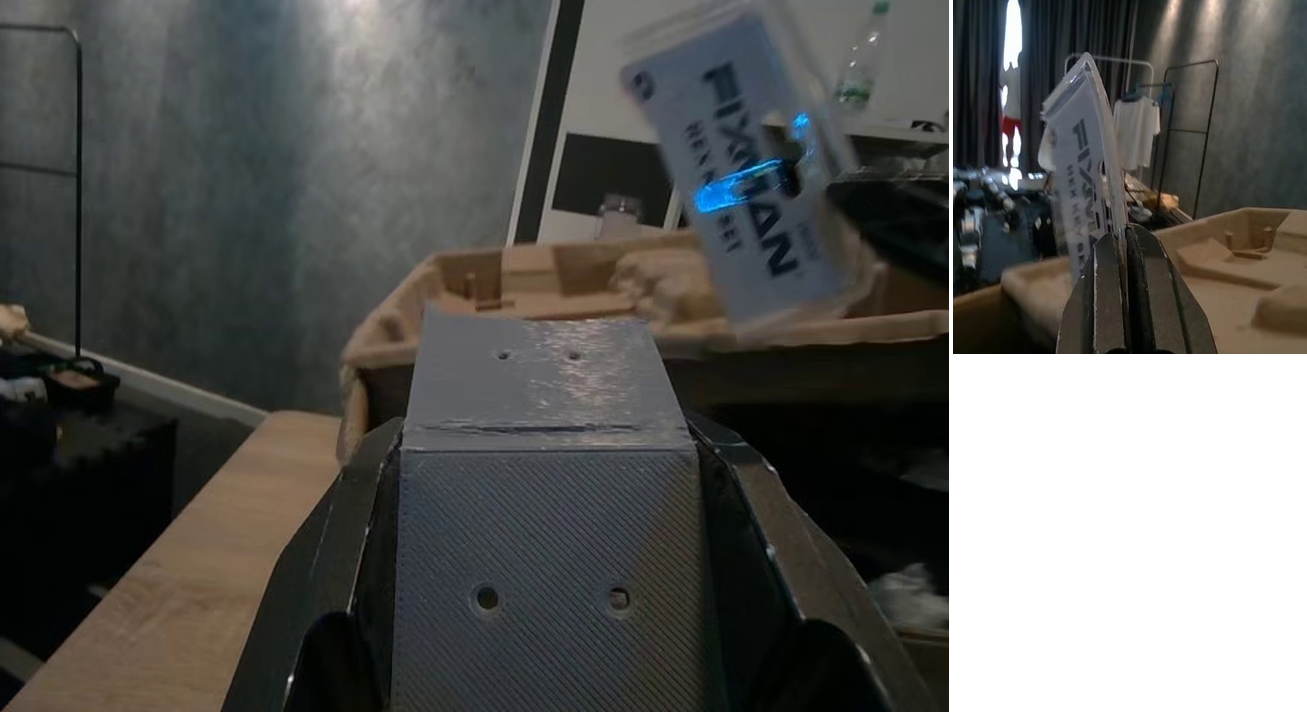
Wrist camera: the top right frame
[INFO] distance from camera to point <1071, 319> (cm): 7
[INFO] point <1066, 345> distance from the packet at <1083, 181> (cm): 8
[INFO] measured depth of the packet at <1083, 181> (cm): 14
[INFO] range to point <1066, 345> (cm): 7
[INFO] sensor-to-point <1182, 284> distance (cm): 8
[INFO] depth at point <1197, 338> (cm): 7
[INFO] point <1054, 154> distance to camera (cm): 16
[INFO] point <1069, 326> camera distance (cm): 7
